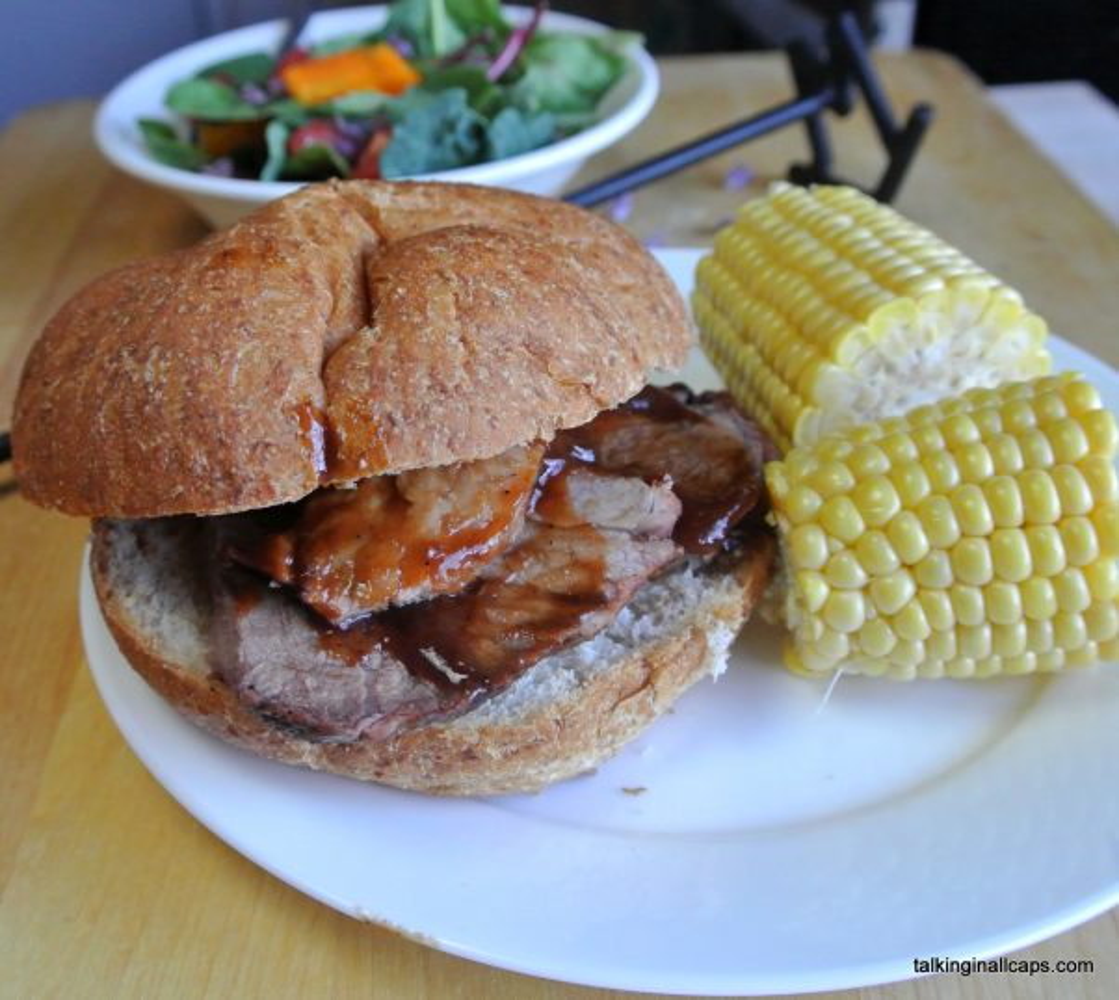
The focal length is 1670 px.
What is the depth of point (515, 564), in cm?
28.1
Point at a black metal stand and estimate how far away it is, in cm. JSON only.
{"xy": [809, 106], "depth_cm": 46.8}
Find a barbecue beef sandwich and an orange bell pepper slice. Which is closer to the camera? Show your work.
Barbecue beef sandwich: at (404, 484), depth ≈ 27.7 cm
Orange bell pepper slice: at (350, 75), depth ≈ 47.7 cm
Comparison: 27.7 < 47.7
Closer to the camera: barbecue beef sandwich
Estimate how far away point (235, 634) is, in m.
0.271
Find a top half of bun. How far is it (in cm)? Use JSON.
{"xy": [337, 348], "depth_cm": 26.7}
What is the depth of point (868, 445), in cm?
29.1
